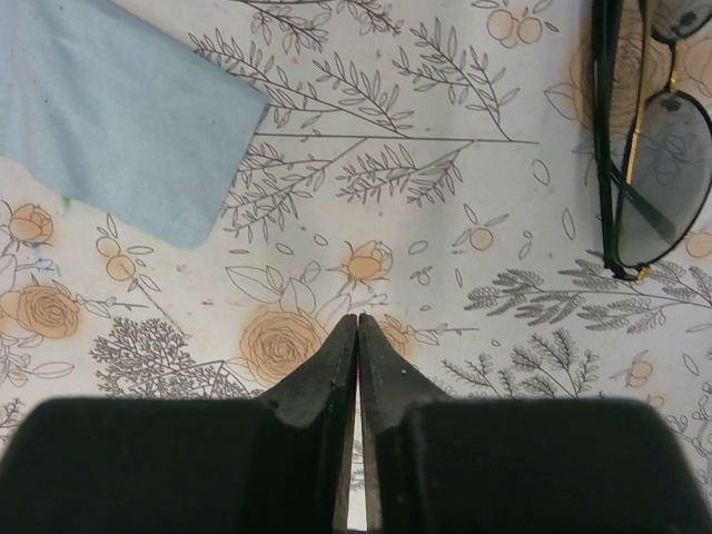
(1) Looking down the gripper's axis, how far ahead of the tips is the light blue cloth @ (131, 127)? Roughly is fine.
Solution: Roughly 3 in
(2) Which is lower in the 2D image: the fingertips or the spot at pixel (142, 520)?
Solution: The spot at pixel (142, 520)
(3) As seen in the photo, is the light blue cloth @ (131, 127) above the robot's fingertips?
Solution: Yes
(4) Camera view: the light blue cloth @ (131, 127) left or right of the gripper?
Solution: Left
